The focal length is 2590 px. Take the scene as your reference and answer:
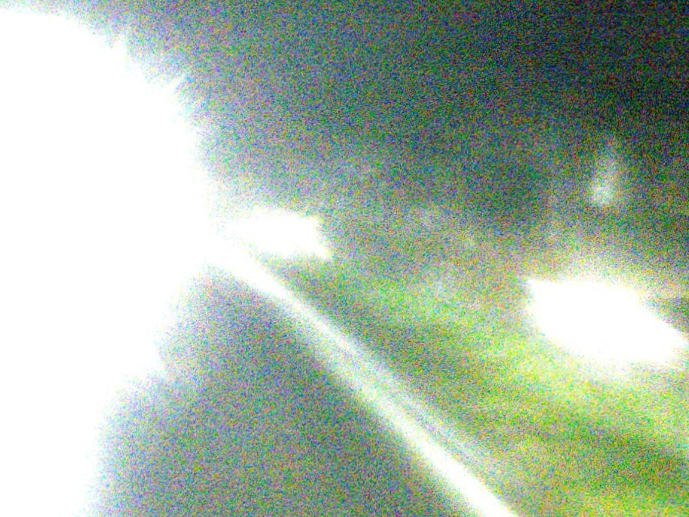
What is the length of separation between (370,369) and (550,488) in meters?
8.45

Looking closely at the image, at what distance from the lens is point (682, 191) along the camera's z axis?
17.4 metres

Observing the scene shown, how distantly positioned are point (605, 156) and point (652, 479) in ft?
18.9

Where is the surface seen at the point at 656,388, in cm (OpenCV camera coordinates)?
(206, 85, 1724)

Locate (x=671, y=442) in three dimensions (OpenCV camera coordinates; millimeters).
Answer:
(2026, 1132, 16170)

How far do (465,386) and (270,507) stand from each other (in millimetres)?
6049

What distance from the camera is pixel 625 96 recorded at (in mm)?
20997

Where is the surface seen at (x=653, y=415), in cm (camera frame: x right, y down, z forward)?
(199, 100, 1681)

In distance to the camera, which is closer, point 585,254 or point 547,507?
point 547,507

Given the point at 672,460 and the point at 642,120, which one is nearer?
the point at 672,460

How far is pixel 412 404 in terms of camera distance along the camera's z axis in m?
18.0

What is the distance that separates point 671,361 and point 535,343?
3659 millimetres

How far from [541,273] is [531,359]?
228 cm

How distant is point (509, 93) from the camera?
87.5 feet

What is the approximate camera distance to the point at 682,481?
13.6 metres

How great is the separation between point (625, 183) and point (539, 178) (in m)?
5.05

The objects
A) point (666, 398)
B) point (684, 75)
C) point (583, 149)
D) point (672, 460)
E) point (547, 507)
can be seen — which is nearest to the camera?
point (547, 507)

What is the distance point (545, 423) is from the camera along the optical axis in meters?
15.7

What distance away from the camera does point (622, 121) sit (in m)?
19.1

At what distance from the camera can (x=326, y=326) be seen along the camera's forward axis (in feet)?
89.4

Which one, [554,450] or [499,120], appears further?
[499,120]

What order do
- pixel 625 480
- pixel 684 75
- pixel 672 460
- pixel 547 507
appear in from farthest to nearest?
pixel 684 75
pixel 672 460
pixel 625 480
pixel 547 507

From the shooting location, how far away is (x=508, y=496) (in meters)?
12.7
